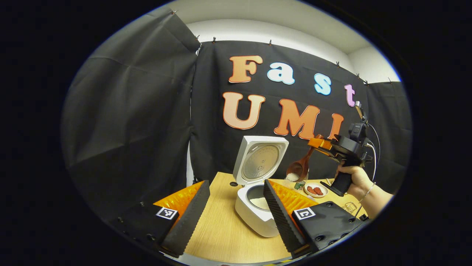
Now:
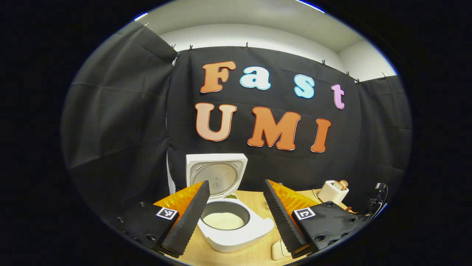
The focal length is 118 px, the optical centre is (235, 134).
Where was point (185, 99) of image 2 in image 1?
[210, 89]
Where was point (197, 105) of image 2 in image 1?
[225, 94]
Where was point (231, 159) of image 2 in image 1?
[279, 141]
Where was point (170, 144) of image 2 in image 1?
[193, 132]
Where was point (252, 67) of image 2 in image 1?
[277, 62]
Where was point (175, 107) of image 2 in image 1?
[201, 96]
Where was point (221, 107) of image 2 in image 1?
[250, 97]
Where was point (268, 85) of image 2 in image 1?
[292, 80]
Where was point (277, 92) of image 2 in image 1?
[300, 87]
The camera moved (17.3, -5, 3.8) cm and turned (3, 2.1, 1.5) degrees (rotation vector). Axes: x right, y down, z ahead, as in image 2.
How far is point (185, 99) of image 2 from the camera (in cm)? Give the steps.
Match in image 1: (210, 89)
Lens distortion: too large to triangulate
Depth by eye ~ 86.1 cm
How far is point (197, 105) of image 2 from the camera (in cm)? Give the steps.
Match in image 1: (225, 94)
Lens distortion: too large to triangulate
Depth by eye ~ 84.7 cm
